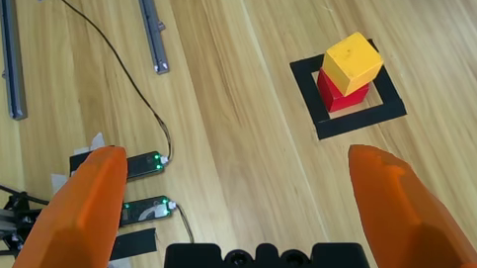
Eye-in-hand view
**Question:** need width of the yellow cube
Tell me briefly.
**Answer:** 0.049 m

**Question:** what depth is the yellow cube at
Tell me briefly.
**Answer:** Maybe 0.369 m.

